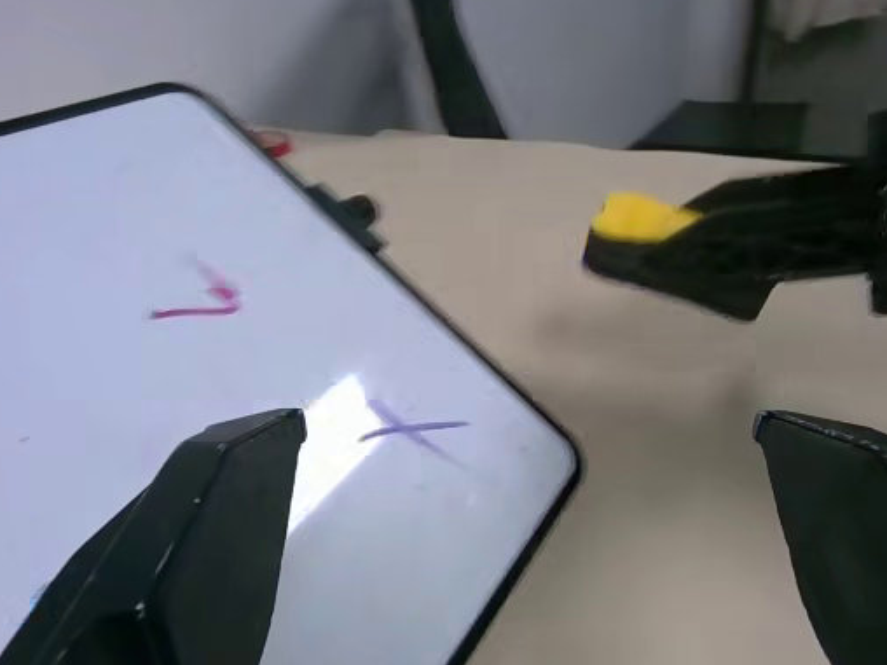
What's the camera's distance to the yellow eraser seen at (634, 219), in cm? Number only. 23.4
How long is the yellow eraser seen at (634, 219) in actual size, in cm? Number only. 3.5
